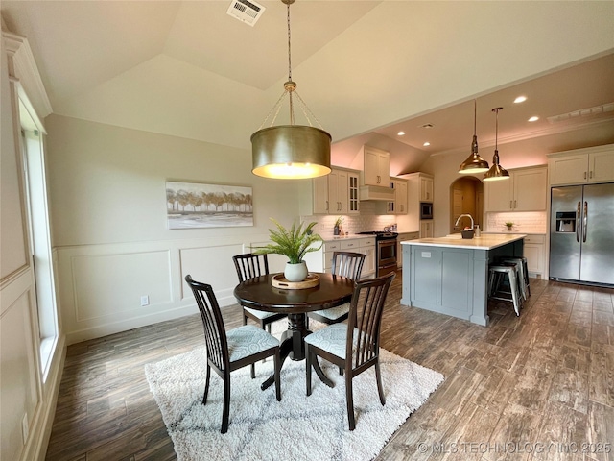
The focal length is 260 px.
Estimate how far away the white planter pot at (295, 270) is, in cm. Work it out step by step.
Endpoints: (283, 272), (308, 272)
Real size: about 19.6 cm
Size in pixels = 308 - 283 = 25 px
Depth = focal length * real size / size in pixels = 260 * 19.6 / 25 = 203.8 cm
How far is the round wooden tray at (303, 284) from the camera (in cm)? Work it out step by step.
Endpoints: (271, 282), (319, 281)
Real size: about 38.7 cm
Size in pixels = sqrt((319 - 271)^2 + (282 - 281)^2) = 48 px
Depth = focal length * real size / size in pixels = 260 * 38.7 / 48 = 209.6 cm
